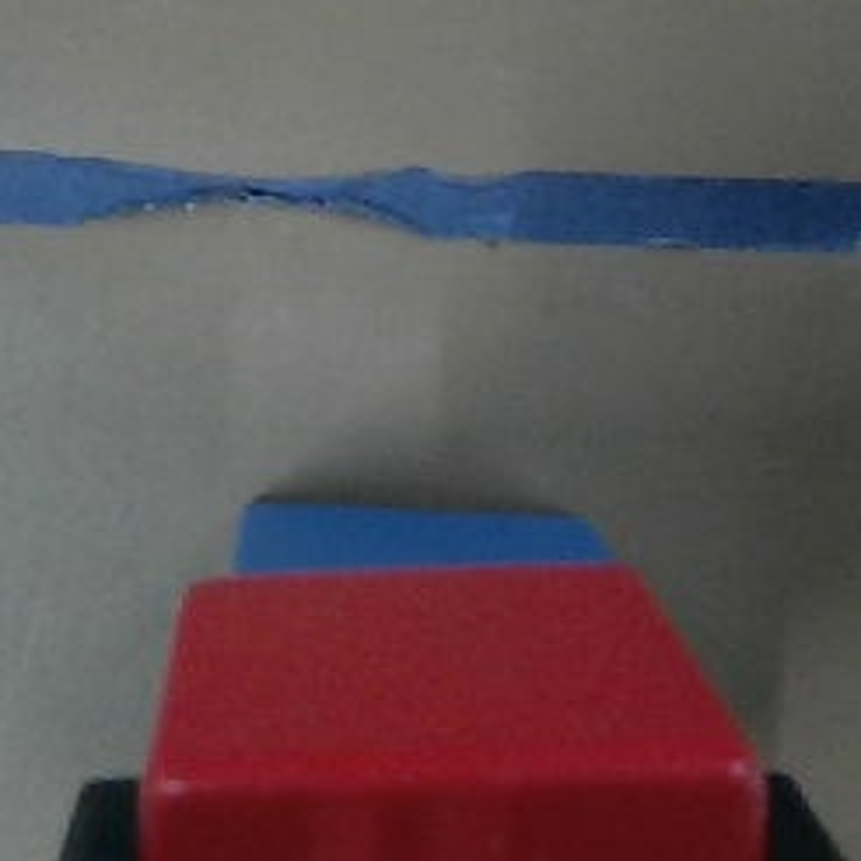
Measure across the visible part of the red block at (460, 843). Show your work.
Physical size ≈ 4.9 cm
Endpoints: (145, 843), (761, 843)
Apparent size = 761 - 145 = 616 px
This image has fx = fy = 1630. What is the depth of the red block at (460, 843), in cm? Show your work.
Depth = focal length · physical size / apparent size = 1630 · 4.9 / 616 = 13.0 cm
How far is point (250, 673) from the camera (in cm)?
14.6
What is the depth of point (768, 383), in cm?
22.6
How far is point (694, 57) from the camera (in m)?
0.220
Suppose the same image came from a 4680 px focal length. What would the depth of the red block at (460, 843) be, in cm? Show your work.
Depth = focal length · physical size / apparent size = 4680 · 4.9 / 616 = 37.2 cm
